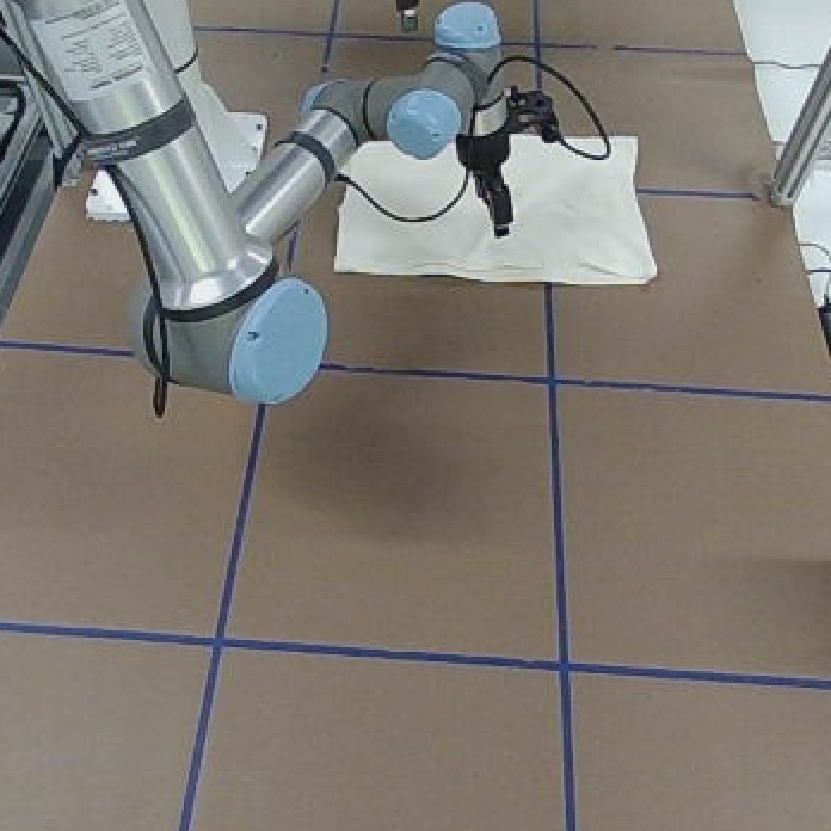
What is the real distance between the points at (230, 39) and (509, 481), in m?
1.075
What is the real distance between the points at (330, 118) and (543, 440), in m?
0.497
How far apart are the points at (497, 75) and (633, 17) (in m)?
0.841
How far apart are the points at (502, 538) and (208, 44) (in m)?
1.139
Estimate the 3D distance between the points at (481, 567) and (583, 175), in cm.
71.2
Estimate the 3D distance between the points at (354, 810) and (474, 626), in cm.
24.0
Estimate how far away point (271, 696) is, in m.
0.985
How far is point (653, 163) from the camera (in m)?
1.504
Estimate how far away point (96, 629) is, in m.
1.030
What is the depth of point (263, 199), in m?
0.978
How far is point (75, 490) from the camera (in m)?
1.131
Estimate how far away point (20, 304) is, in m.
1.307
